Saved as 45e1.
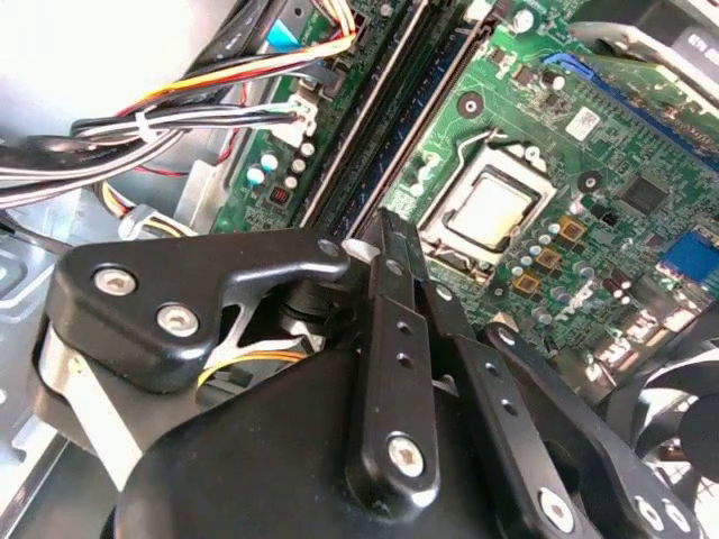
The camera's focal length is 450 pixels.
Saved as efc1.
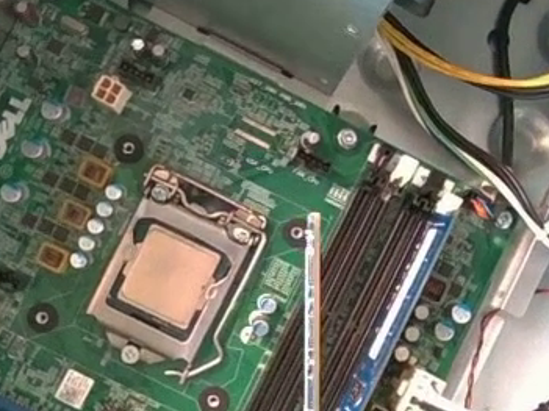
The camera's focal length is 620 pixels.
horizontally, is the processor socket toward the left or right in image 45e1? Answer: Right
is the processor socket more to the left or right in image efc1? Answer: Left
